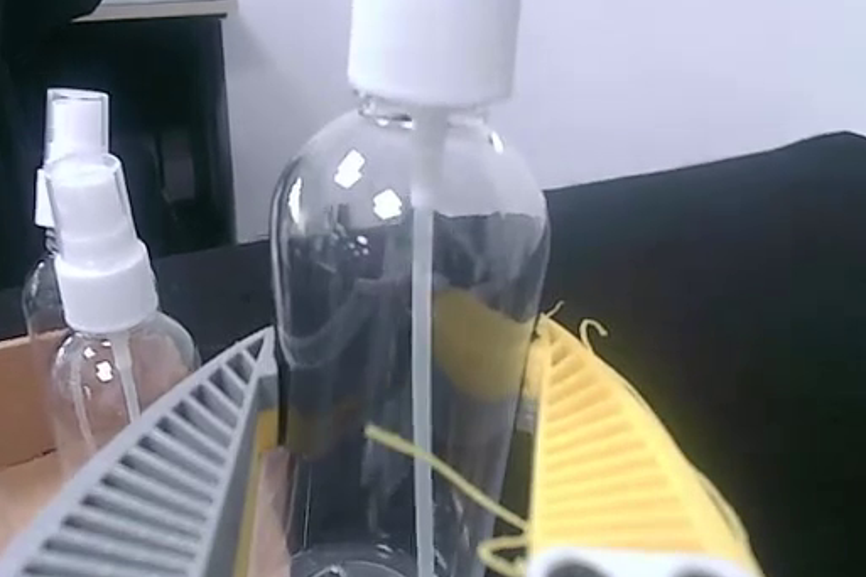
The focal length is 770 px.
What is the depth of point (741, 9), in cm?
82.4
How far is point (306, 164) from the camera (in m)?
0.11
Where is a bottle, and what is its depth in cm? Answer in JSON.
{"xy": [409, 223], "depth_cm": 10.3}
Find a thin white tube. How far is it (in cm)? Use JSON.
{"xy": [120, 341], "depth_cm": 21.4}
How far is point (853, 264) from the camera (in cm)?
51.8
